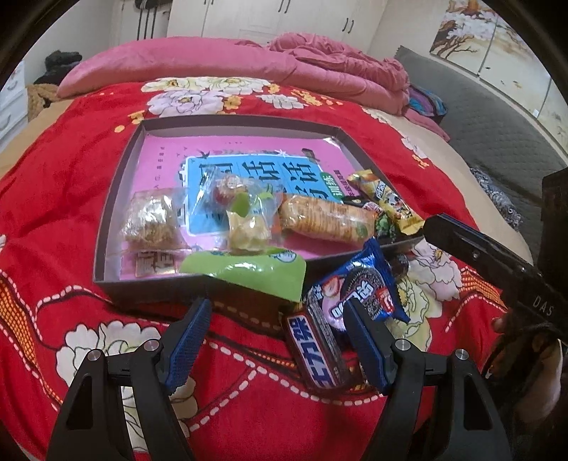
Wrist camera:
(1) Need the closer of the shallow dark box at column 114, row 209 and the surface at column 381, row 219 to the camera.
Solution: The shallow dark box at column 114, row 209.
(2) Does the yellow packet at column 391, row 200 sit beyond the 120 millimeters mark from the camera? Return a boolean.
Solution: True
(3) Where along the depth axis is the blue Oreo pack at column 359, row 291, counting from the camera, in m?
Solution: 0.145 meters from the camera.
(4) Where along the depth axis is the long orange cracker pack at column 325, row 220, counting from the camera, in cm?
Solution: About 18.0 centimeters from the camera.
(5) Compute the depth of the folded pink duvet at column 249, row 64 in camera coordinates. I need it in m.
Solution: The camera is 0.468 meters from the folded pink duvet at column 249, row 64.
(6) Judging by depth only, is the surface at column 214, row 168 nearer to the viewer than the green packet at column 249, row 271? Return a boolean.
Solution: False
